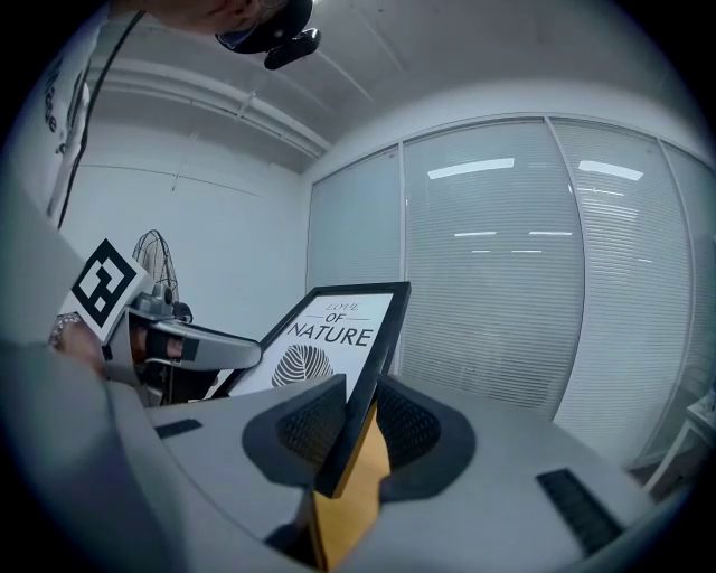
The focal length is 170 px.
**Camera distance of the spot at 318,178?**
1.677 metres

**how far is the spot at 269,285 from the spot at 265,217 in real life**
0.736 metres

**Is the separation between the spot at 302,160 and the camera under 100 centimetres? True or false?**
False

